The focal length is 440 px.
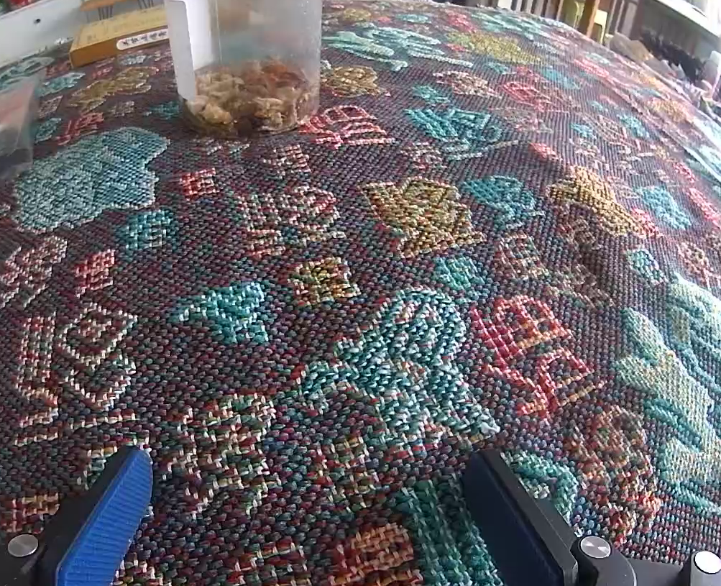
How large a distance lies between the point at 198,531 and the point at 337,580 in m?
0.04

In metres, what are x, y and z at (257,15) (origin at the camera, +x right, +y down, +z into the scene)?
(-0.045, -0.136, 0.181)

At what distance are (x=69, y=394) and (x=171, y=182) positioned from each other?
4.48 inches

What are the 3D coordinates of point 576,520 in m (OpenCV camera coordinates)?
(0.065, 0.063, 0.105)

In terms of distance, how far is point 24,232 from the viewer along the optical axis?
0.551ft

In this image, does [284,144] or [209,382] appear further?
[284,144]

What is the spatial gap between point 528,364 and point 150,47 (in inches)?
16.67

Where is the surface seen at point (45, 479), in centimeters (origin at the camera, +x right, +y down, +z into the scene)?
(-9.3, 5.4, 9.9)

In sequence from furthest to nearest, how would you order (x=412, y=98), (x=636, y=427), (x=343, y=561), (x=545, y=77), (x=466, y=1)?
(x=466, y=1) → (x=545, y=77) → (x=412, y=98) → (x=636, y=427) → (x=343, y=561)

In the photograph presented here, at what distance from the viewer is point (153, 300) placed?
0.15 metres

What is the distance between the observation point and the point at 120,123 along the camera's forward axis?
236mm

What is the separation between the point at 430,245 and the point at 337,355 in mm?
65

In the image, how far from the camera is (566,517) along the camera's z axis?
4.17 inches

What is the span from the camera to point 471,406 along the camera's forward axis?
130mm

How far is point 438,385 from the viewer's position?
13.5 centimetres

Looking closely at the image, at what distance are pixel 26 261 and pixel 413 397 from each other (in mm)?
171

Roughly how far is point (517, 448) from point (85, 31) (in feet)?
1.74

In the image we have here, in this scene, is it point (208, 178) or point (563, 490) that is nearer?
point (563, 490)

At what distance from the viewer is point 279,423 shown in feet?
0.40

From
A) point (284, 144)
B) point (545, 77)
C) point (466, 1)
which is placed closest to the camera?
point (284, 144)

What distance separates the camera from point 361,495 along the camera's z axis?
11.1 centimetres

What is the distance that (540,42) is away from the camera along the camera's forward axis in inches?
18.23
